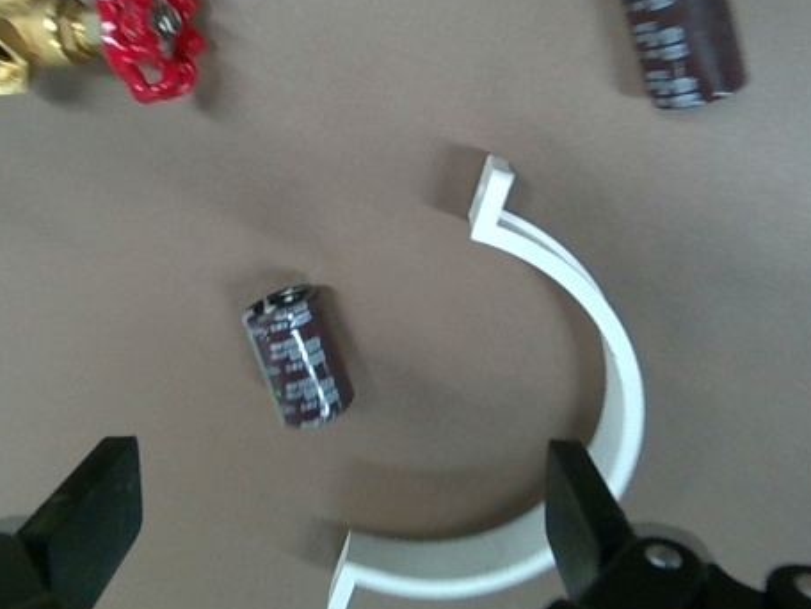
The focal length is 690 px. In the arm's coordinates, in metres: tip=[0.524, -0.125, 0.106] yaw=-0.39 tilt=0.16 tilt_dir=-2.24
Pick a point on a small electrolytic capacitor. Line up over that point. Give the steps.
Small electrolytic capacitor: at (296, 357)
Going straight down, the gripper lands at: (372, 304)
Error right in the picture ≈ -0.027 m
Error up in the picture ≈ -0.010 m
Picture right, in the arm's axes = (cos(yaw), sin(yaw)) = (cos(-0.39), sin(-0.39)) = (0.925, -0.380)
Picture up, in the arm's axes = (-sin(yaw), cos(yaw)) = (0.380, 0.925)
Move = error right * picture right + error up * picture up = -0.027 * (0.925, -0.380) + (-0.010) * (0.380, 0.925) = (-0.029, 0.001) m
New position = tip + move = (0.524, -0.125) + (-0.029, 0.001) = (0.495, -0.124) m
Length of the move = sqrt((-0.029)^2 + 0.001^2) = 0.029 m
Lined up before moving (within 0.02 m)? 0.029 >= 0.02, so no
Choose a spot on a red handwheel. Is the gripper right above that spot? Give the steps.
Red handwheel: at (121, 20)
Going straight down, the gripper lands at: (372, 304)
Error right in the picture ≈ -0.069 m
Error up in the picture ≈ 0.109 m
Picture right, in the arm's axes = (cos(yaw), sin(yaw)) = (cos(-0.39), sin(-0.39)) = (0.925, -0.380)
Picture up, in the arm's axes = (-sin(yaw), cos(yaw)) = (0.380, 0.925)
Move = error right * picture right + error up * picture up = -0.069 * (0.925, -0.380) + 0.109 * (0.380, 0.925) = (-0.022, 0.127) m
New position = tip + move = (0.524, -0.125) + (-0.022, 0.127) = (0.502, 0.002) m
Length of the move = sqrt((-0.022)^2 + 0.127^2) = 0.129 m
Lined up (within 0.02 m)? 0.129 >= 0.02, so no
